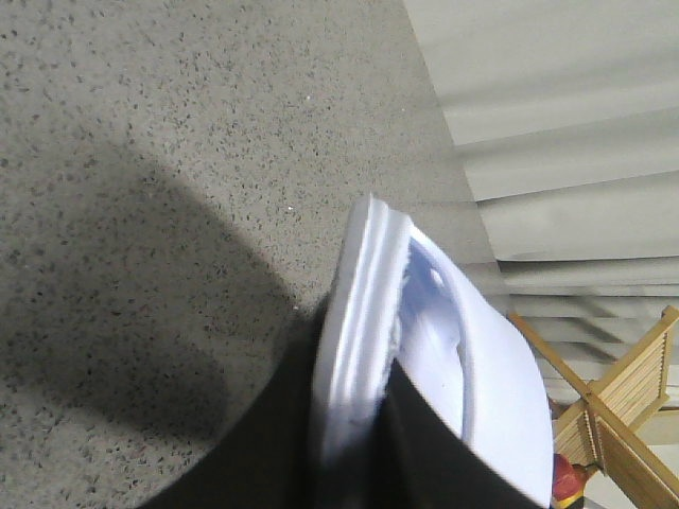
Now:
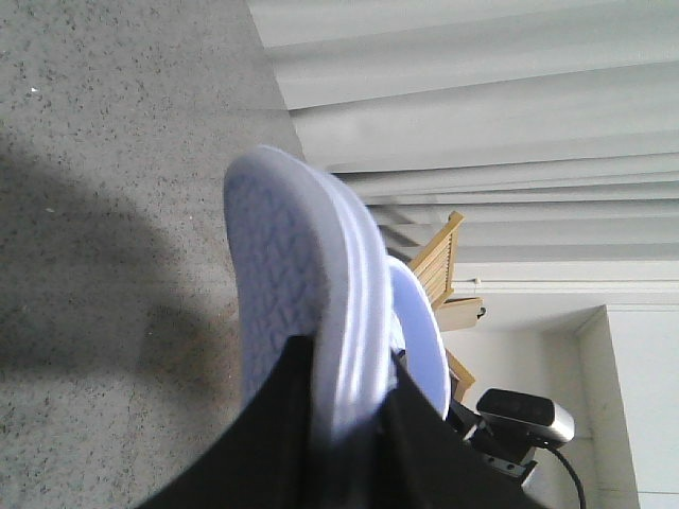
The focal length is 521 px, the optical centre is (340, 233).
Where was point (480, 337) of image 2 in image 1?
out of view
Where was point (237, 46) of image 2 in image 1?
[433, 148]
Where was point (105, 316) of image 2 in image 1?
hidden
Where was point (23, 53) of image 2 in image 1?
[285, 179]
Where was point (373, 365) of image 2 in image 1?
moved
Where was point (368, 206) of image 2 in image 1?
[562, 296]
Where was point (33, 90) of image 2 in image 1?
[289, 208]
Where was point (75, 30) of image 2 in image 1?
[318, 155]
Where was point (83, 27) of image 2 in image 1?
[323, 152]
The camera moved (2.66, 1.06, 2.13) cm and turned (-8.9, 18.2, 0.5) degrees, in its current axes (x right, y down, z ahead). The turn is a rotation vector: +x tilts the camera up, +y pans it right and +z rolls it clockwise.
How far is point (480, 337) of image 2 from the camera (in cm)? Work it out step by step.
Same point in image 1: out of view, so can't triangulate
Estimated depth ≈ 191.8 cm
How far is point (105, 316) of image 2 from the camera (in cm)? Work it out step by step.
Same point in image 1: hidden, so can't triangulate
Estimated depth ≈ 32.8 cm
